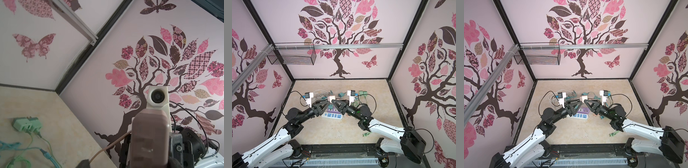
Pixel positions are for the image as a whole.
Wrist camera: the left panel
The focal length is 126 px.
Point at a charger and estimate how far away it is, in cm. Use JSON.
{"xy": [148, 144], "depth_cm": 9.2}
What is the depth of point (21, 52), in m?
0.576
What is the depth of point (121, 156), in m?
0.194
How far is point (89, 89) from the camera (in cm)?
85.2
